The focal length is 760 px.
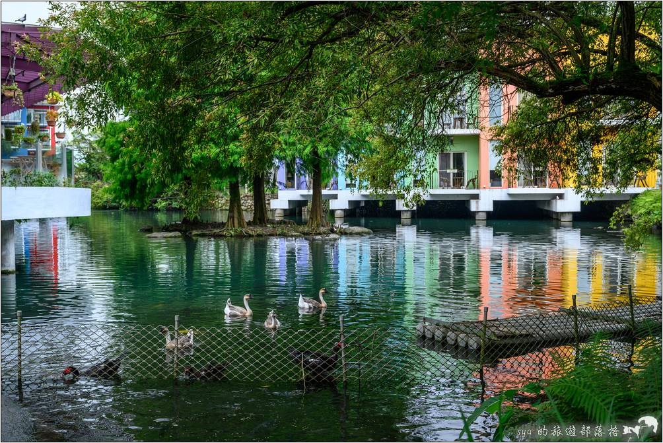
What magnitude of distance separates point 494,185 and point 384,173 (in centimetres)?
3645

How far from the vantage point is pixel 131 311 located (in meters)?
17.2

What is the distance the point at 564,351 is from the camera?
42.1ft

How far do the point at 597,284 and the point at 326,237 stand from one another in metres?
18.7

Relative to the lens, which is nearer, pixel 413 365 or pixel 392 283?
pixel 413 365

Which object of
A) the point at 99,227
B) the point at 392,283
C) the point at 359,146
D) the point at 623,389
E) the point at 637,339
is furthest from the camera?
the point at 99,227

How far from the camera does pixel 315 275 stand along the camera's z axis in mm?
23922

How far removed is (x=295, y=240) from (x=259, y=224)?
583 centimetres

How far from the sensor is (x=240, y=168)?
37969 millimetres

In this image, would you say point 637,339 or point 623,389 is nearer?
point 623,389

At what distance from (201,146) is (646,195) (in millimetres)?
23358

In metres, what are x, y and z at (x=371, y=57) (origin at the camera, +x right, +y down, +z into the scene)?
(0.64, -2.62, 12.16)

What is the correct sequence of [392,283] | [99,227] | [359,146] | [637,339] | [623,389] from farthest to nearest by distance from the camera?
[99,227], [359,146], [392,283], [637,339], [623,389]

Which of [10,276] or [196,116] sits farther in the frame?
[10,276]

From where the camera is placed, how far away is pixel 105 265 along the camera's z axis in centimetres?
2678

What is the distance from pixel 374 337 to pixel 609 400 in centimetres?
519

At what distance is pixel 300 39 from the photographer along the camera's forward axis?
36.6 feet

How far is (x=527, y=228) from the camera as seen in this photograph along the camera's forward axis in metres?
43.6

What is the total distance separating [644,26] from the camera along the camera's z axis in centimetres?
1331

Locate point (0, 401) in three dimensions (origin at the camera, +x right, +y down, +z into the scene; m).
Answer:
(-4.01, 2.18, 9.20)

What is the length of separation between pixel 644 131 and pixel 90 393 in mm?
11272

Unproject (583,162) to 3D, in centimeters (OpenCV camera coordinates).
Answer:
(516, -122, 1555)

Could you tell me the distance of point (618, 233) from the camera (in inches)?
1559
